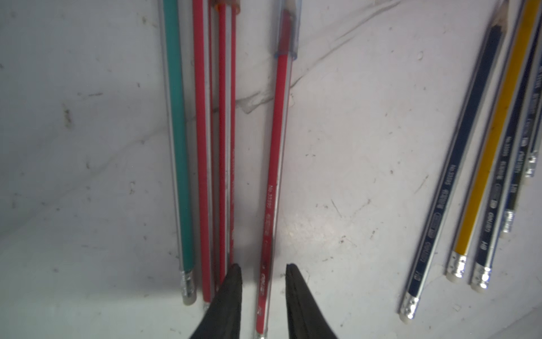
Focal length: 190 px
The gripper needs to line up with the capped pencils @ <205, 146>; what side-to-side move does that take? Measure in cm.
2.8 centimetres to the left

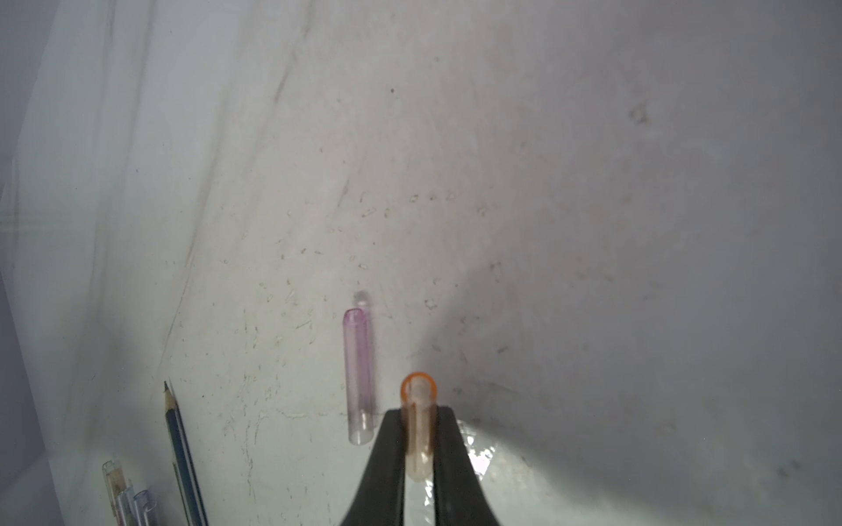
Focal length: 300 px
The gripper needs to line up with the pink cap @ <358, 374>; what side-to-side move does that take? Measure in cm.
2.3 centimetres to the left

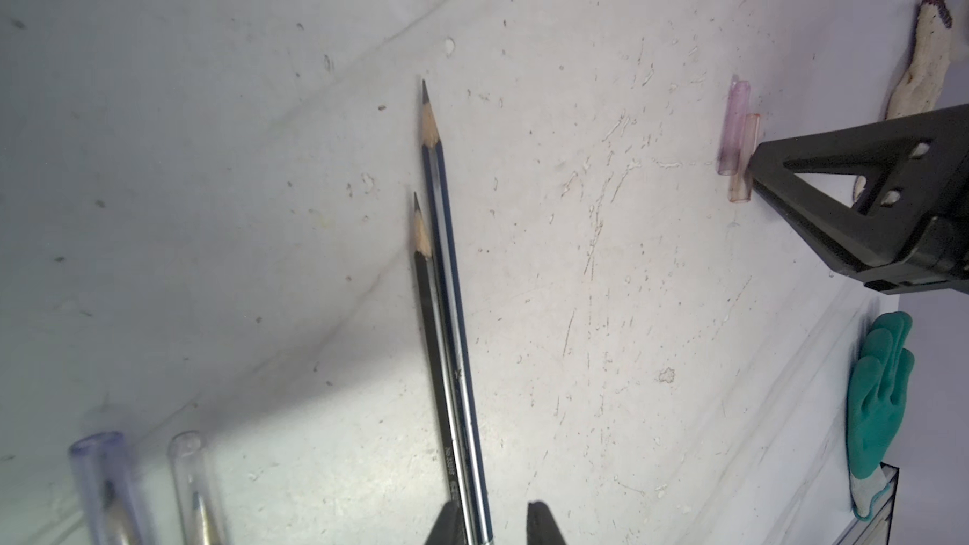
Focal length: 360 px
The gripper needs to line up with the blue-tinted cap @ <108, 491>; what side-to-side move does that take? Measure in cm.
10.5 centimetres to the left

